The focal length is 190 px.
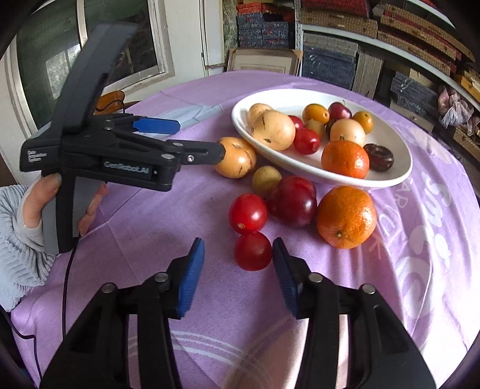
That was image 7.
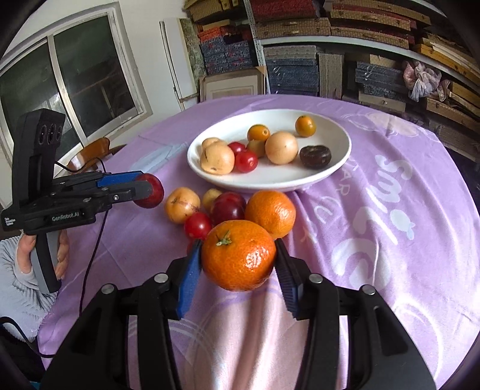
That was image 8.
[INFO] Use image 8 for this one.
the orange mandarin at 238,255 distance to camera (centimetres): 9.6
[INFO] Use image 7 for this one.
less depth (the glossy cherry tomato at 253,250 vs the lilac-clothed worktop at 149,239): glossy cherry tomato
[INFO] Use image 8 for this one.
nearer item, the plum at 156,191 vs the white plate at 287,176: plum
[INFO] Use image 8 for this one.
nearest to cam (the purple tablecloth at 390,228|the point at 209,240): point at 209,240
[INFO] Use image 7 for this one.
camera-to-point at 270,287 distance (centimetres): 11.6
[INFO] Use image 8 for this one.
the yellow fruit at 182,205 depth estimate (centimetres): 19.8
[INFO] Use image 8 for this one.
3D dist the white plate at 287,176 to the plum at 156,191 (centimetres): 16.0
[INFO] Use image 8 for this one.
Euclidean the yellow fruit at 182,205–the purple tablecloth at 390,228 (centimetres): 23.5
